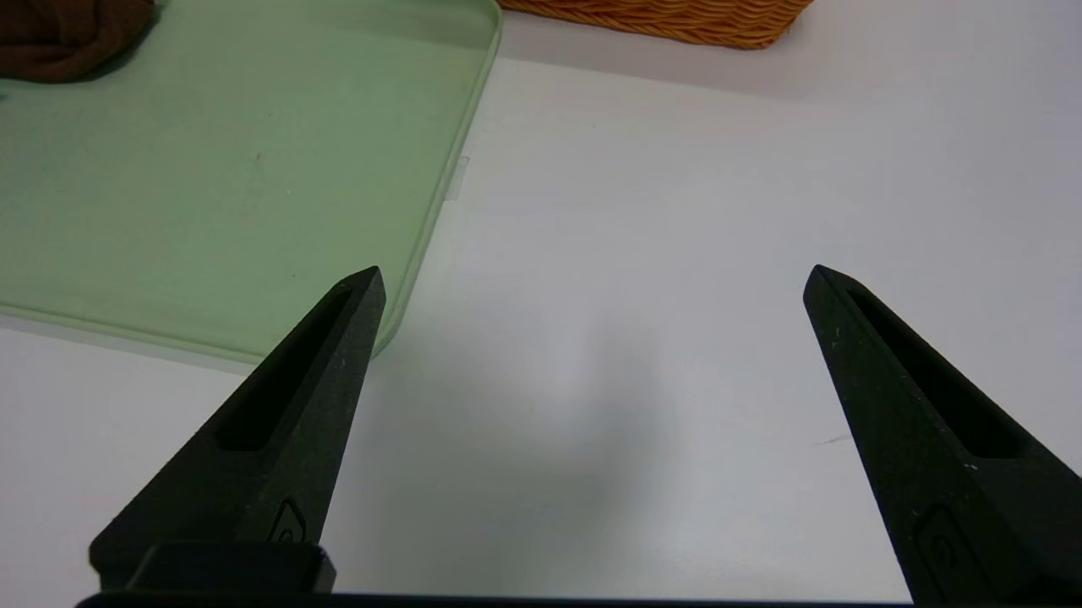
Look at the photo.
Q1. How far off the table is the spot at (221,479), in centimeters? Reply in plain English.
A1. Its height is 16.2 centimetres.

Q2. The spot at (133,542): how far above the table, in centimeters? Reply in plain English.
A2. Its height is 16.6 centimetres.

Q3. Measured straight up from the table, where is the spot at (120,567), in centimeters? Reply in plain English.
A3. Its height is 16.6 centimetres.

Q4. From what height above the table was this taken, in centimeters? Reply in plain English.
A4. The camera is at 22.9 centimetres.

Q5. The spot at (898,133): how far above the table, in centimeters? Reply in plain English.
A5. It's 0.0 centimetres up.

